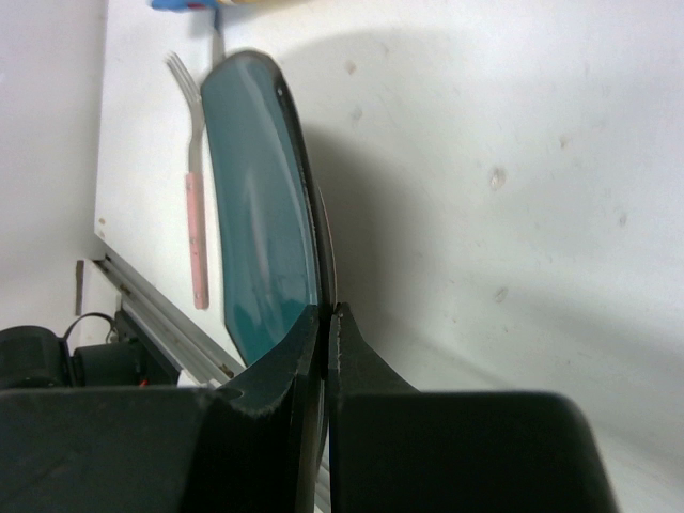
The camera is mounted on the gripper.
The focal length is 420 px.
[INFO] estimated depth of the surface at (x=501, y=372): 164 millimetres
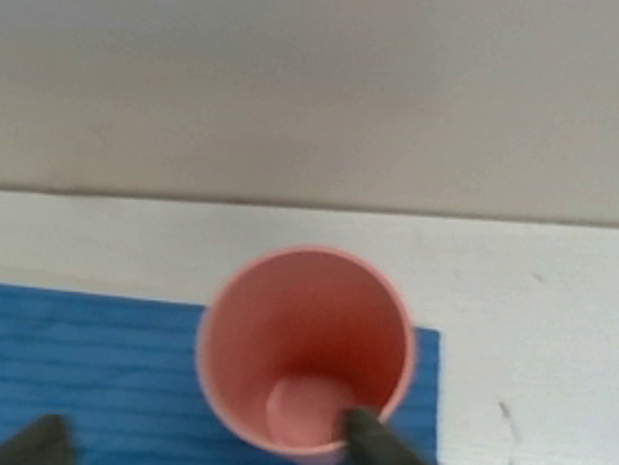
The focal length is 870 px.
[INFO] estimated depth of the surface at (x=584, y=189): 474 millimetres
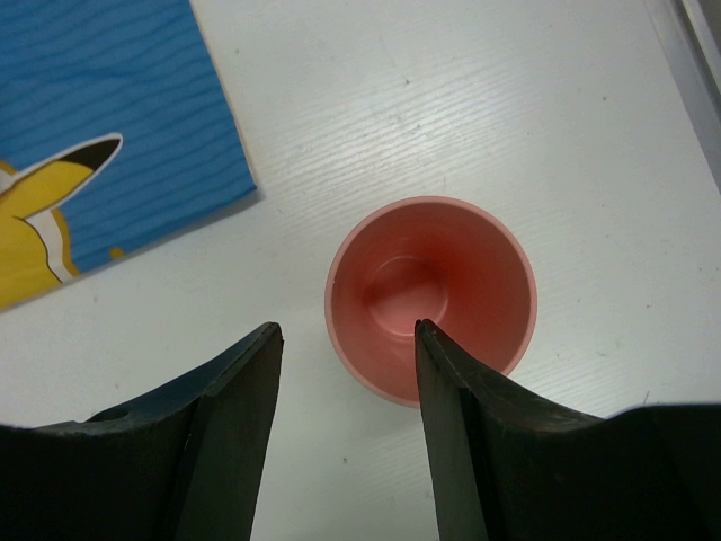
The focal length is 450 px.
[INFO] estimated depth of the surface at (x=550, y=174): 309 millimetres
